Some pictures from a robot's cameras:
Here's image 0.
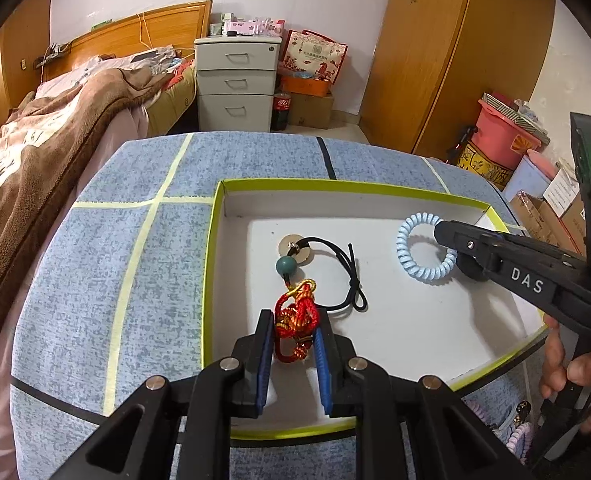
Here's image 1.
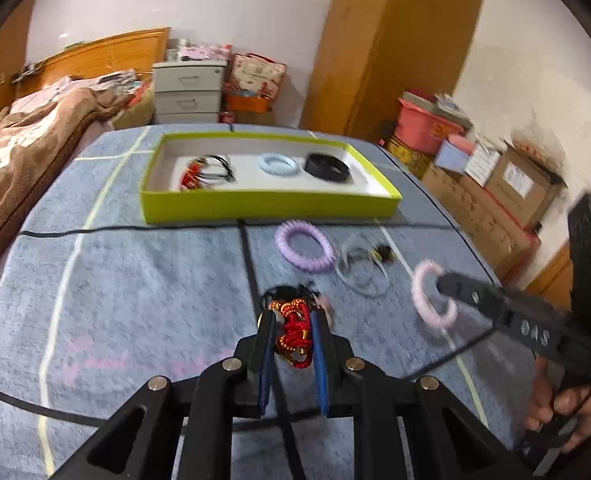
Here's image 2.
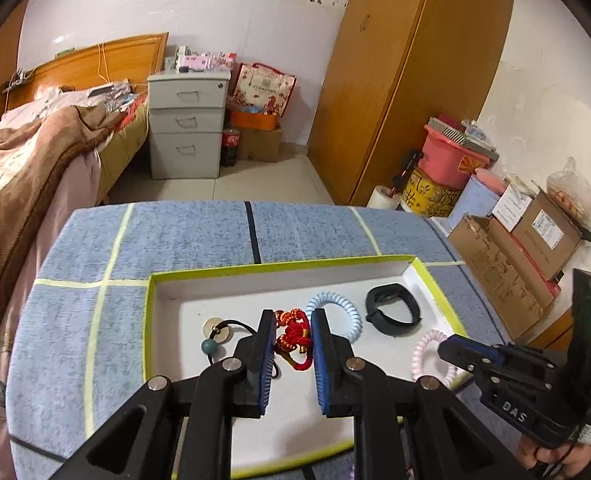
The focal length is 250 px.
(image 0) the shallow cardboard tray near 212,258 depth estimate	0.126 metres.
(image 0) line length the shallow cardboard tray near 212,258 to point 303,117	1.474 metres.
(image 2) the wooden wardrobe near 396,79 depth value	0.748 metres.
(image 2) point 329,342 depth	0.087 metres.
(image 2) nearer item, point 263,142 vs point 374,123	Point 374,123.
